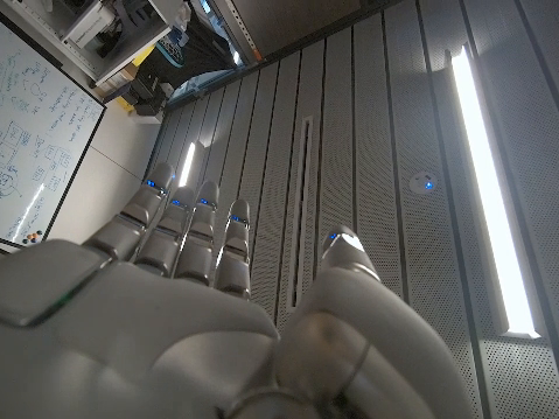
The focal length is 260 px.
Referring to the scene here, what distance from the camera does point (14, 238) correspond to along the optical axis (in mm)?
1299

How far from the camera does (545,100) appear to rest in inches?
51.25

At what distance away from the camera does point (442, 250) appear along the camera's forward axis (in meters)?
1.203

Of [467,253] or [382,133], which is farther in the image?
[382,133]

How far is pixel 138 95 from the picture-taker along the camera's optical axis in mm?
2072

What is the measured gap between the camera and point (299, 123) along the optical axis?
6.116 feet

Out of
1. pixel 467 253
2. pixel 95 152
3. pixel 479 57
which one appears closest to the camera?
pixel 467 253

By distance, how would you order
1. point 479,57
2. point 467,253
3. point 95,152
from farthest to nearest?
point 95,152 > point 479,57 > point 467,253

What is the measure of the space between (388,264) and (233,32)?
1.913 meters

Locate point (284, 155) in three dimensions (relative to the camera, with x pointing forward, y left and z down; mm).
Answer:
(1791, -18, -336)

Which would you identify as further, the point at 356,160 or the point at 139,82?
the point at 139,82

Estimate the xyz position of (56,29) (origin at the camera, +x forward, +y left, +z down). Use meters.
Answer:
(1.652, 1.582, -1.181)

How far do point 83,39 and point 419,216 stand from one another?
7.895ft

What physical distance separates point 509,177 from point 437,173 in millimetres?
243

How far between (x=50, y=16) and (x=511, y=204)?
9.295ft

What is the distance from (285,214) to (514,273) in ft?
3.221

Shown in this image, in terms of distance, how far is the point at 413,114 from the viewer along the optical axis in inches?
60.18

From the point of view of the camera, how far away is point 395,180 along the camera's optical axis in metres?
1.418

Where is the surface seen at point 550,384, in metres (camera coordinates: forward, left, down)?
(0.922, -0.822, 0.502)

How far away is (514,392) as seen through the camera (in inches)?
37.05

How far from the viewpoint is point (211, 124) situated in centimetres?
229.3

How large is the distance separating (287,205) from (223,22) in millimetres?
1435

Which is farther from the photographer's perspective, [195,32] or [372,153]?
[195,32]
